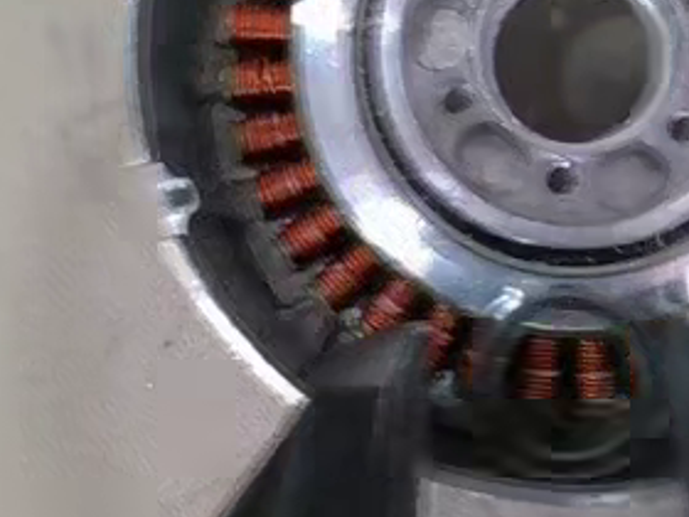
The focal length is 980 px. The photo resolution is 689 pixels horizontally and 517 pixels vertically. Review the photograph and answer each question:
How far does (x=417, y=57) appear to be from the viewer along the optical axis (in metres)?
0.111

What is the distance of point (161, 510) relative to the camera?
5.11 inches

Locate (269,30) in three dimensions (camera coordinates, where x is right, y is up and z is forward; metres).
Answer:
(-0.008, 0.026, 0.112)

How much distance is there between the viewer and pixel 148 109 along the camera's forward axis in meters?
0.113

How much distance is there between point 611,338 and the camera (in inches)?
4.02

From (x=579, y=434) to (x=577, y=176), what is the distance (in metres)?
0.029

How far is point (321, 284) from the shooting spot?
0.111m

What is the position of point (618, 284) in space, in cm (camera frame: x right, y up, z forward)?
(3.0, -0.3, 10.4)

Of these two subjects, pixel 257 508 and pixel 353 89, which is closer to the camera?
pixel 257 508

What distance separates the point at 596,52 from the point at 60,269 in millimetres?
77

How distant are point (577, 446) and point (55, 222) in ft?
0.258

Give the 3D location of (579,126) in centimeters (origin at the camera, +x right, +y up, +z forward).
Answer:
(2.7, 1.5, 11.1)

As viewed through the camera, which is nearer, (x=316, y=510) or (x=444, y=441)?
(x=316, y=510)

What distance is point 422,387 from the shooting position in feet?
0.280

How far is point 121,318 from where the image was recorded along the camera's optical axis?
0.446 feet

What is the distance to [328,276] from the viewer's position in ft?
0.363

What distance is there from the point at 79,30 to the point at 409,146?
60 mm

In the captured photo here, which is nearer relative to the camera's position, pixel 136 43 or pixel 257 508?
pixel 257 508

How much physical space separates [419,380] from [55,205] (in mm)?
74

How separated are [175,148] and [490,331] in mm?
41

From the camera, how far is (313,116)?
111 mm
